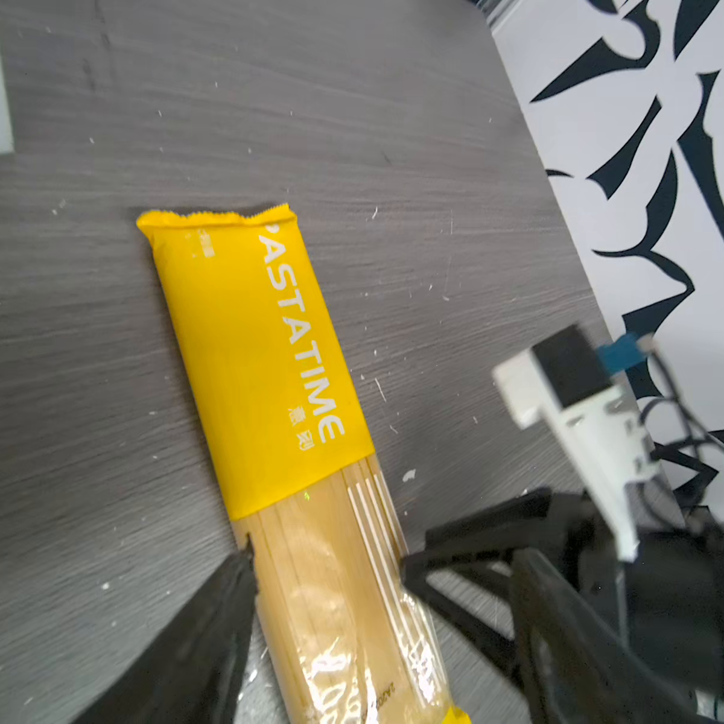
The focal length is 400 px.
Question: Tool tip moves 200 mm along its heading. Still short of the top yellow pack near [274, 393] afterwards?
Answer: No

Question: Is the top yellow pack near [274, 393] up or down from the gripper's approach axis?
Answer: Down

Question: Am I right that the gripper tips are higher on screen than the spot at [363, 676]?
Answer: Yes

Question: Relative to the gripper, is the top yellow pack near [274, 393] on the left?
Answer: Yes

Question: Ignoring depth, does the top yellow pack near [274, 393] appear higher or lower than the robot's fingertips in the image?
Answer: Higher

